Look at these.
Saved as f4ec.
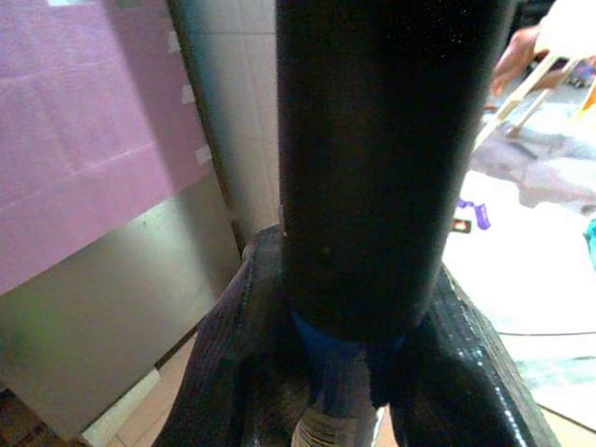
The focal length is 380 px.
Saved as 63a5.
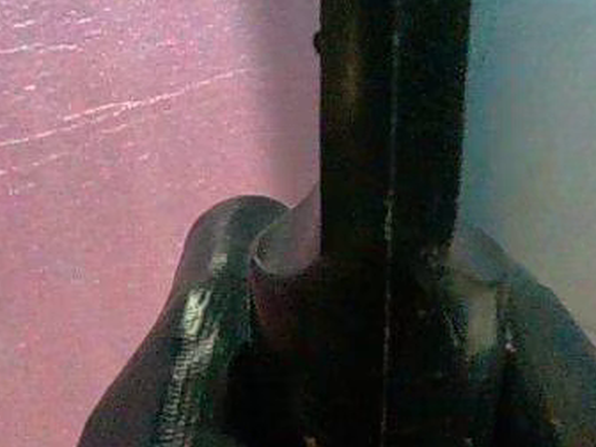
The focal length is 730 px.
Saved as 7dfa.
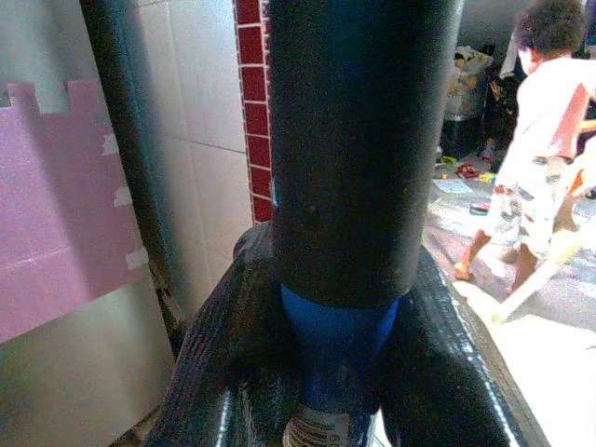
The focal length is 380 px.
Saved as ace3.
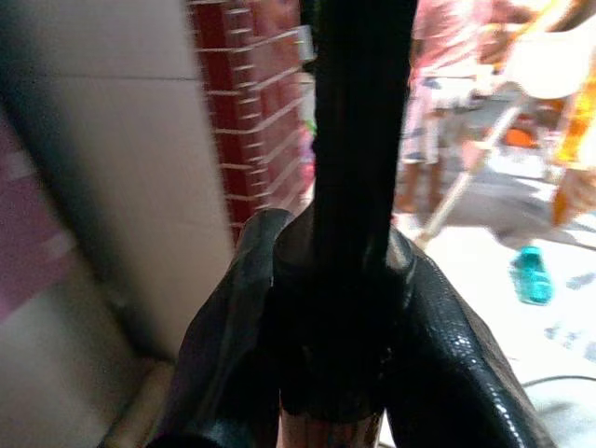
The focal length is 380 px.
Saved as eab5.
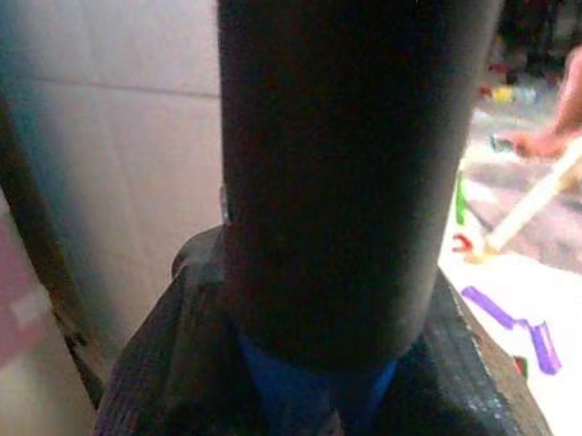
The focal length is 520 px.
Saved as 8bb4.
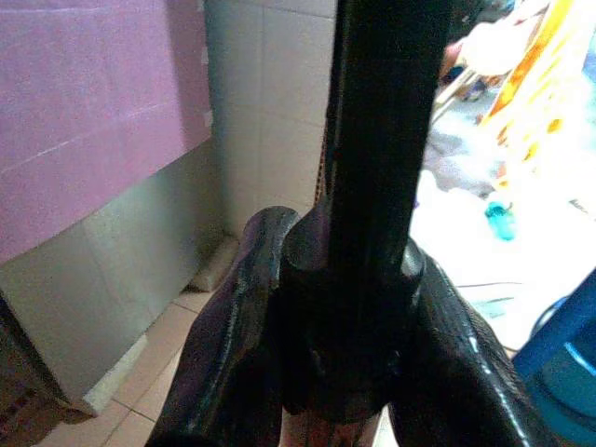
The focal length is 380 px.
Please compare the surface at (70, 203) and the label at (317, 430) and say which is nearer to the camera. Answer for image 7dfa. the label at (317, 430)
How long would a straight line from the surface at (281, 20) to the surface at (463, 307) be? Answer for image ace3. roughly 0.514 metres
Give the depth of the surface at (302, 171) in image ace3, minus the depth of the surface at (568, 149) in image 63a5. 0.213 metres
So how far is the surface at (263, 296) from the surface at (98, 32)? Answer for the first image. roughly 0.702 metres
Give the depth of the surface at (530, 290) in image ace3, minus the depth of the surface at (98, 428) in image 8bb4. 0.268 metres
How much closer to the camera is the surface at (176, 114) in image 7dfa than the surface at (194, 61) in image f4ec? 0.118 metres
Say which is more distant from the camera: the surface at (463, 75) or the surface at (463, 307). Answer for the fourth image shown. the surface at (463, 75)
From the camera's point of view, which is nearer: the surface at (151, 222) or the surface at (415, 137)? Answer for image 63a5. the surface at (415, 137)
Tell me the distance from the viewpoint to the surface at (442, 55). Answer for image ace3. roughly 1.113 metres
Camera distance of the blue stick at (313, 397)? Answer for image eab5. roughly 0.063 metres
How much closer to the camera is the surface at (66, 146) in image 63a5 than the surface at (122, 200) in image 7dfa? 0.466 metres
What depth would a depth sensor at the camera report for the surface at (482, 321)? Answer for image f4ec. roughly 0.065 metres
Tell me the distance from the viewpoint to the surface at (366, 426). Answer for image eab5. roughly 0.067 metres
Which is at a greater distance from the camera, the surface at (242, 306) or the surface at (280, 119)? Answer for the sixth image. the surface at (280, 119)
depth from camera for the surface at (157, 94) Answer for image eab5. roughly 0.434 metres
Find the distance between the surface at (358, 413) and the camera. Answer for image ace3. roughly 0.069 metres
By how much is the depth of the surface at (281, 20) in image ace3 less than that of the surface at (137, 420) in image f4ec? 0.385 metres
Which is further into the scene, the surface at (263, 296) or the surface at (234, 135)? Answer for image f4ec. the surface at (234, 135)
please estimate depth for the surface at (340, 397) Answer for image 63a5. roughly 0.061 metres
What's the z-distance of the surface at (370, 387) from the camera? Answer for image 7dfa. roughly 0.069 metres
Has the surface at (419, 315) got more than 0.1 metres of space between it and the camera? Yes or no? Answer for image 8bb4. no
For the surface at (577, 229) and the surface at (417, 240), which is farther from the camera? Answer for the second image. the surface at (577, 229)
